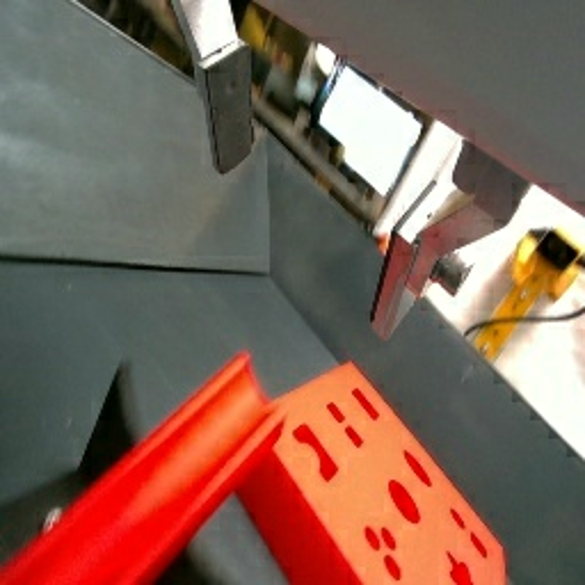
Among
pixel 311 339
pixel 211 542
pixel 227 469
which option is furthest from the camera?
pixel 311 339

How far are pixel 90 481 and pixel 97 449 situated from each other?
17mm

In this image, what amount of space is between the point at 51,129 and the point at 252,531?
32.8cm

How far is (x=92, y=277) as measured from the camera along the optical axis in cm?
35.3

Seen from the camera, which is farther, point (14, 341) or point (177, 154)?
point (177, 154)

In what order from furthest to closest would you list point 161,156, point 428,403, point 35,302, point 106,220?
point 428,403 > point 161,156 > point 106,220 > point 35,302

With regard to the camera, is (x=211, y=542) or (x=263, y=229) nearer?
(x=211, y=542)

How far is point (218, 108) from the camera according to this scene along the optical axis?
147 millimetres

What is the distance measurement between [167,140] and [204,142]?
73 millimetres

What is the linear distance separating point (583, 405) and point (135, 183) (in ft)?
2.086

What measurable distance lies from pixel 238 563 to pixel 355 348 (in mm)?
358

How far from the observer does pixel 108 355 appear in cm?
30.2

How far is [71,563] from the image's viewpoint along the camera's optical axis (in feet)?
0.475

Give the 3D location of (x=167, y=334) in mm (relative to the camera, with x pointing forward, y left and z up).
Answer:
(368, 122, -33)

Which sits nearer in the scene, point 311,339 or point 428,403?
point 428,403

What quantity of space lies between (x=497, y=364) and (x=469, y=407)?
0.288 ft

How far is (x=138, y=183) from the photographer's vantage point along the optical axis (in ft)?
1.355

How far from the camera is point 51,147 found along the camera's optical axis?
334 millimetres

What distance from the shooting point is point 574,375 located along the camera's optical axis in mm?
505

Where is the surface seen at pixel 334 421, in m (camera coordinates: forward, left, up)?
(0.348, -0.048, -0.095)

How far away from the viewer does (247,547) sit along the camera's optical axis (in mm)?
264

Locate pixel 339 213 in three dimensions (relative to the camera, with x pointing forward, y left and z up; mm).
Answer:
(603, -90, 100)

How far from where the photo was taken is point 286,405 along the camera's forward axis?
316 millimetres
